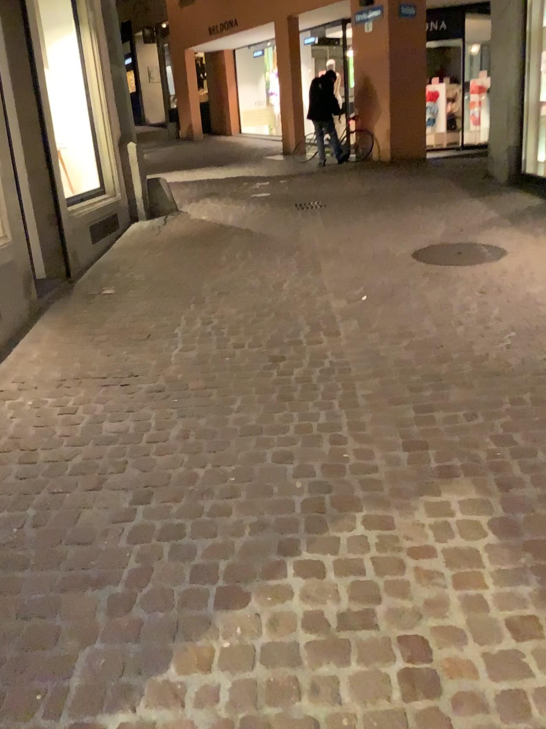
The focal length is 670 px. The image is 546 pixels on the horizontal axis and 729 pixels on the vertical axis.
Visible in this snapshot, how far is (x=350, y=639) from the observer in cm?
177

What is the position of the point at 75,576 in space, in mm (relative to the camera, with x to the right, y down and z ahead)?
(-604, 647, 2077)

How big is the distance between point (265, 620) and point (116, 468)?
1.03 metres

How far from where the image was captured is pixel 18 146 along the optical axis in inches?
175

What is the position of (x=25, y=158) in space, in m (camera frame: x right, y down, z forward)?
(-1.70, -1.41, 4.59)

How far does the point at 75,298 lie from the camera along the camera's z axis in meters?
4.88

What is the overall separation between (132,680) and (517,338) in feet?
8.68

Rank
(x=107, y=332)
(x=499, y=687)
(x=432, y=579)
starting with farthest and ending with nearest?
(x=107, y=332), (x=432, y=579), (x=499, y=687)

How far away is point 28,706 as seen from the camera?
64.8 inches

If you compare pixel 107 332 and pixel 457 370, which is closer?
pixel 457 370

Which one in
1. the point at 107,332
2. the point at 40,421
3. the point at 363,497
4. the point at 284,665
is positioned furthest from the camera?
the point at 107,332

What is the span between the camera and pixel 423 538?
213 centimetres

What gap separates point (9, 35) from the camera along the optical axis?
14.1ft

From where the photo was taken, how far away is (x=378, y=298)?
441 centimetres

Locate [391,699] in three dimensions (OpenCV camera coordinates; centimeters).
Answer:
(28, 79, 160)

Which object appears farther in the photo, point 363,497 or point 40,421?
point 40,421

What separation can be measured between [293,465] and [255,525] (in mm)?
393

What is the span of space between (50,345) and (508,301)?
279 centimetres

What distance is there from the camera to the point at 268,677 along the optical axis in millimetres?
1682

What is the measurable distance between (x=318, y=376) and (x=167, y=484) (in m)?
1.10

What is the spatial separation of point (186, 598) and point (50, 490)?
839mm

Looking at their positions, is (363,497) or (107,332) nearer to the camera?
(363,497)

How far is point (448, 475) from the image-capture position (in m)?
2.44
